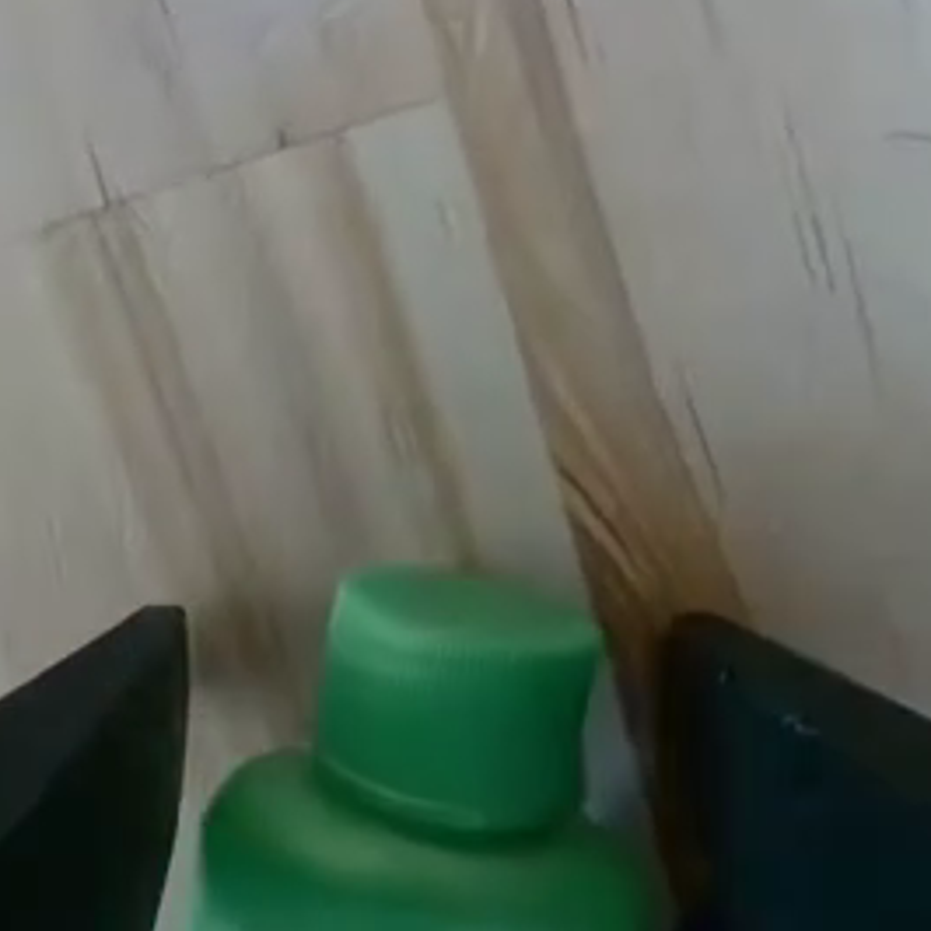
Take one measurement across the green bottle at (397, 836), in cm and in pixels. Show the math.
Real size: about 3.3 cm
Edges: (204, 836), (614, 836)
Apparent size = 614 - 204 = 410 px
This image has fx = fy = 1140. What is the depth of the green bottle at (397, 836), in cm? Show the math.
Distance from the camera = focal length * real size / apparent size = 1140 * 3.3 / 410 = 9.2 cm
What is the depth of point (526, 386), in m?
0.097
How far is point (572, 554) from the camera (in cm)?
10.0
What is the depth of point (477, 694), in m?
0.086
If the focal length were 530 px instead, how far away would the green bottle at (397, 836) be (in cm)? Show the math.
Distance from the camera = focal length * real size / apparent size = 530 * 3.3 / 410 = 4.3 cm
